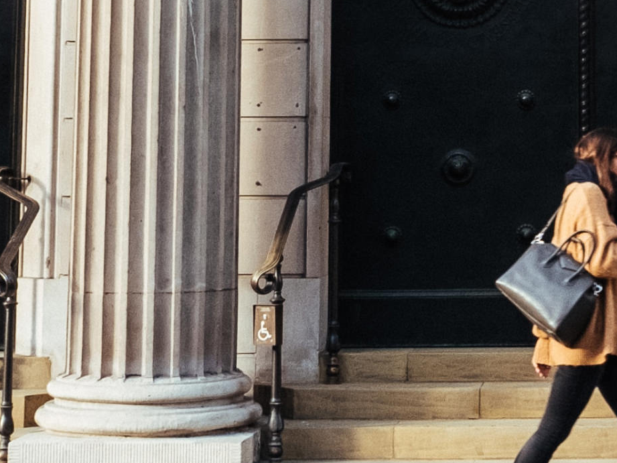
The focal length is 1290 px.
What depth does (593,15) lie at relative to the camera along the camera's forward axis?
309 inches

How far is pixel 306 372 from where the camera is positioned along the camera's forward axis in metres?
7.38

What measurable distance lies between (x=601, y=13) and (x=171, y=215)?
3.14 meters

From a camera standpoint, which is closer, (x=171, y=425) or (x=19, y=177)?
(x=171, y=425)

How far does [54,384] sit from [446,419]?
2096 mm

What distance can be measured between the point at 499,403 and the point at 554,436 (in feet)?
6.34

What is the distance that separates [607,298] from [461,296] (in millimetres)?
2847

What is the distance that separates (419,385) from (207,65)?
215cm

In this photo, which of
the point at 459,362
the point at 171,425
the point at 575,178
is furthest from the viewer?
the point at 459,362

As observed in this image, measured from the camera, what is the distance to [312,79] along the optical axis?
24.7 ft

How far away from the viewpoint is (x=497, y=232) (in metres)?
7.80

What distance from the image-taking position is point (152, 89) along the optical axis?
625 cm

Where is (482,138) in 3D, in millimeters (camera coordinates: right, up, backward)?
(1039, 557, -7802)

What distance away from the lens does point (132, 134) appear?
20.5 ft

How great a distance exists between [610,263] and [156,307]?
91.8 inches

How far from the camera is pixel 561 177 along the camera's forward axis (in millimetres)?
7842

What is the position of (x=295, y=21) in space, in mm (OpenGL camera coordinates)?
(-80, 1214, -7504)

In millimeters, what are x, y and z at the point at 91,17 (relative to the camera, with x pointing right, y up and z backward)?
(-1061, 1044, -6289)

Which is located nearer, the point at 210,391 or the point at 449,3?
the point at 210,391

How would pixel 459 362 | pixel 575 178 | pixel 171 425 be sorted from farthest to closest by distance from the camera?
pixel 459 362 > pixel 171 425 > pixel 575 178

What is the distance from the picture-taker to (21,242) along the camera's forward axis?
645 cm

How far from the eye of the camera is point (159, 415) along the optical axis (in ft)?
19.9
